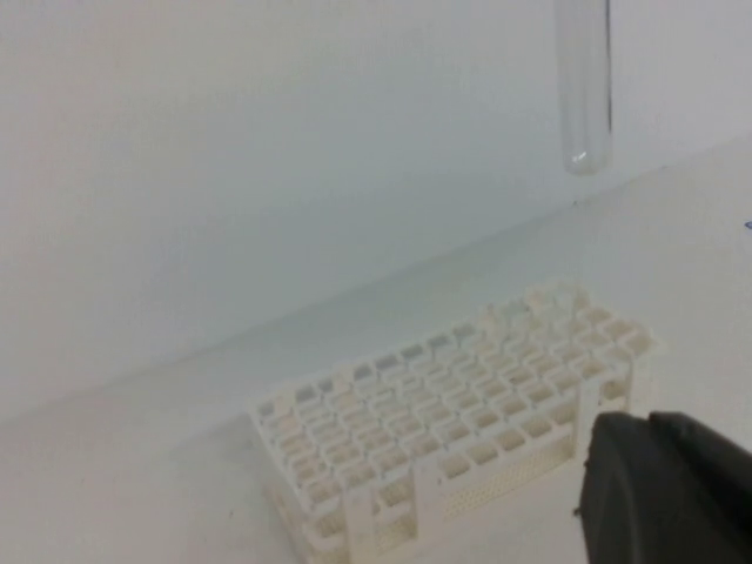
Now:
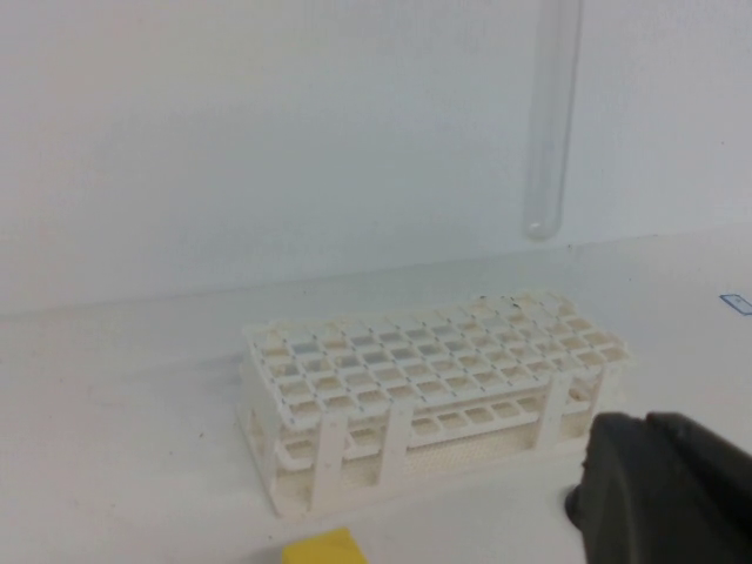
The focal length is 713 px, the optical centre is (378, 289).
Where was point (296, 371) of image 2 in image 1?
[308, 443]
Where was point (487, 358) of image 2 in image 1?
[505, 380]
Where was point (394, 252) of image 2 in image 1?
[392, 256]
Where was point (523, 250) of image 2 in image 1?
[527, 222]
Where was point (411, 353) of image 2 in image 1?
[425, 392]
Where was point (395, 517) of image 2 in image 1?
out of view
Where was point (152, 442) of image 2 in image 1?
[181, 533]
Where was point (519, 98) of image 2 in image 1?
[489, 69]
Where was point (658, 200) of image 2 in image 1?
[659, 136]
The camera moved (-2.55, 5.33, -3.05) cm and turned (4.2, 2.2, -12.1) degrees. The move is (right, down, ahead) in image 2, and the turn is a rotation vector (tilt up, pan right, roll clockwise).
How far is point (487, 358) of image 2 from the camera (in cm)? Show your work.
In image 1: (505, 380)
Lens distortion: small
With the camera's turn undone = (505, 380) rotated by (-4.2, -2.2, 12.1) degrees = (451, 455)
Parallax in y = 455 − 358 = 97 px
Pixels from centre = 455 − 289 = 166 px
Depth = (focal length × move down − pixels from centre × move ahead) / parallax = (713 × 5.33 − 166 × (-3.05)) / 97 = (3800.29 − (-506.3)) / 97 = 4306.59 / 97 = 44.4 cm
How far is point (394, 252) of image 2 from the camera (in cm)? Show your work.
In image 1: (392, 256)
Lens distortion: small
With the camera's turn undone = (392, 256) rotated by (-4.2, -2.2, 12.1) degrees = (366, 309)
Parallax in y = 309 − 252 = 57 px
Pixels from centre = 309 − 289 = 20 px
Depth = (focal length × move down − pixels from centre × move ahead) / parallax = (713 × 5.33 − 20 × (-3.05)) / 57 = (3800.29 − (-61)) / 57 = 3861.29 / 57 = 67.7 cm
